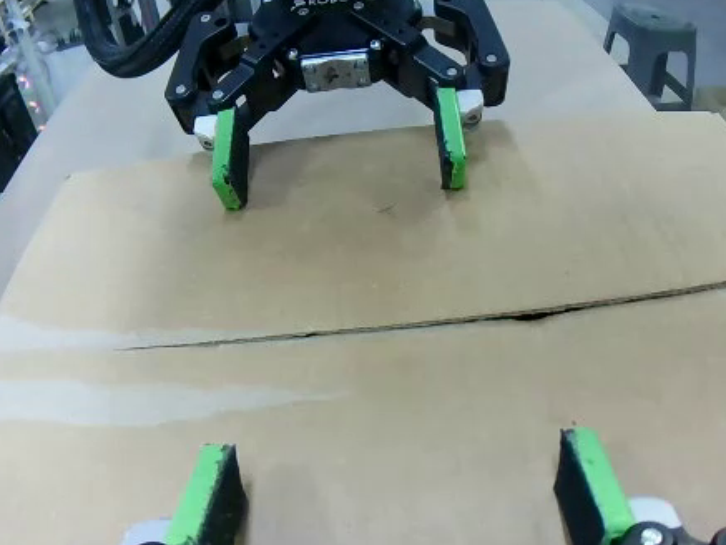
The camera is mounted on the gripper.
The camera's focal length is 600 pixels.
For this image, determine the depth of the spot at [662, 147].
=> As far as I can tell, the spot at [662, 147] is 10.0 inches from the camera.
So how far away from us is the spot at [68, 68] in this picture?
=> The distance from the camera to the spot at [68, 68] is 72.0 inches.
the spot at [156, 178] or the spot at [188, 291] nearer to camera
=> The spot at [156, 178] and the spot at [188, 291] differ in depth, and the closer of them is the spot at [188, 291].
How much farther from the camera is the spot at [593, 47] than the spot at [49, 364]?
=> The spot at [593, 47] is farther from the camera than the spot at [49, 364] by 14.7 inches.
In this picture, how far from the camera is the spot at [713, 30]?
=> The camera's distance to the spot at [713, 30] comes out to 70.9 inches.
